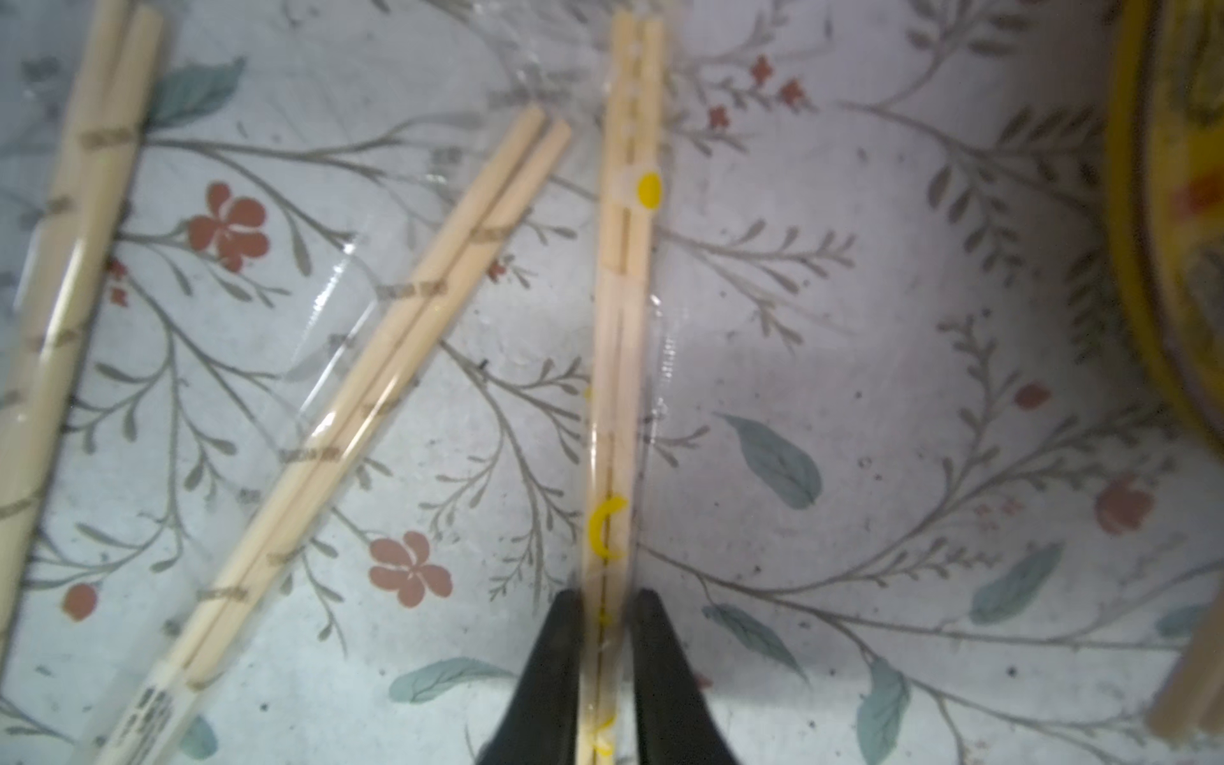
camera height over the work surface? Approximately 8.5 centimeters
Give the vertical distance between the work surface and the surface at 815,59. Approximately 0.0 centimeters
